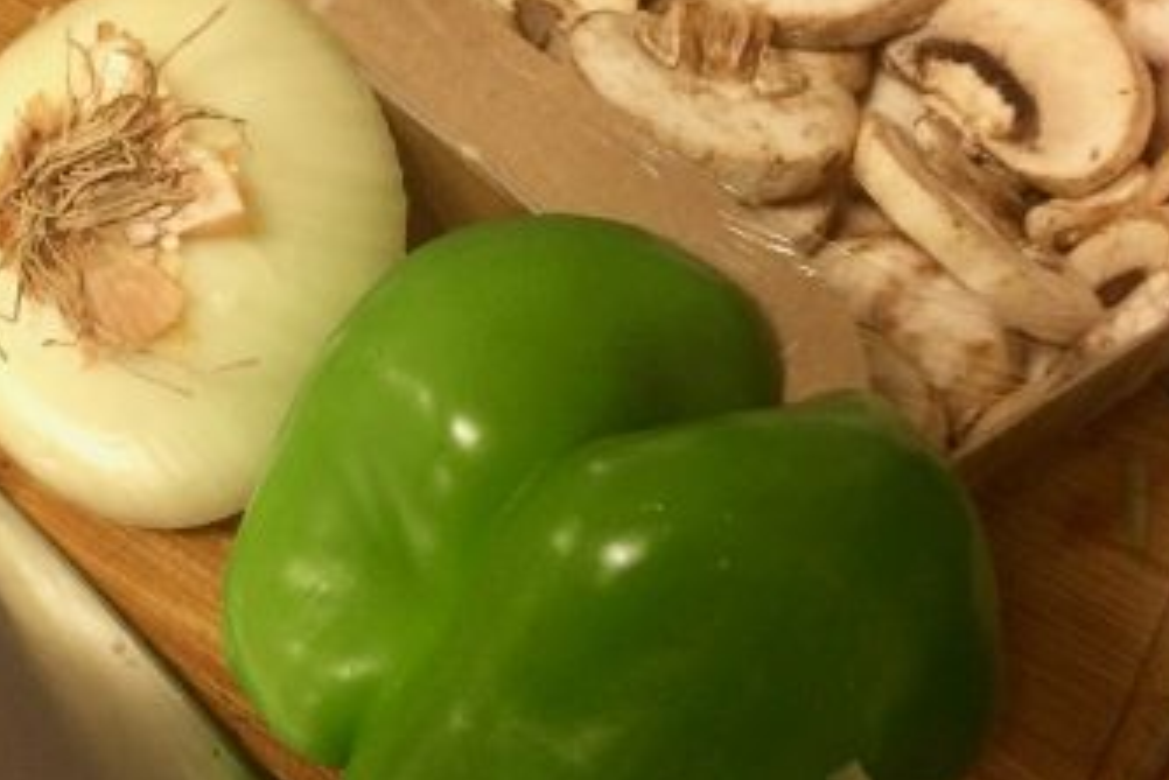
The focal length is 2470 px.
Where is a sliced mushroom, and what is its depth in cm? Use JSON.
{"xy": [719, 110], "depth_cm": 36.7}
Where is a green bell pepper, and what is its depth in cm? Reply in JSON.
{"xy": [603, 617], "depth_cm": 29.8}
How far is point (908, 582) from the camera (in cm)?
30.5
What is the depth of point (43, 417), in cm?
35.4
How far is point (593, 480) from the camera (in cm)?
30.4
